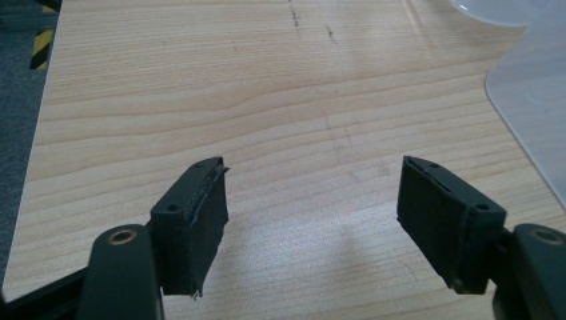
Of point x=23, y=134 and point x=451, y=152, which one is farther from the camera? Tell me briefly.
Point x=23, y=134 is farther.
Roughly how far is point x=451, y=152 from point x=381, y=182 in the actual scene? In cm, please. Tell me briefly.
They're about 4.5 centimetres apart.
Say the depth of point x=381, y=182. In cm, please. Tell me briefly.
I'd say 14.2 centimetres.
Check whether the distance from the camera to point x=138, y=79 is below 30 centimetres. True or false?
true
